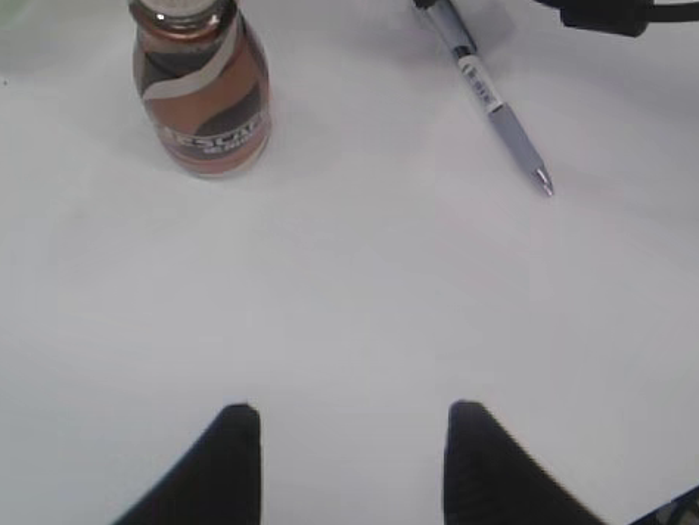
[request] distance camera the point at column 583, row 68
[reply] 0.414m, roughly.
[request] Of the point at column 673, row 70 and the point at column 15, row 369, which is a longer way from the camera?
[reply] The point at column 673, row 70, by depth.
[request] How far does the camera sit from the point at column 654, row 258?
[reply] The point at column 654, row 258 sits about 0.399m away.
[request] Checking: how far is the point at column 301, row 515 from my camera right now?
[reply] I'd estimate 0.359m.
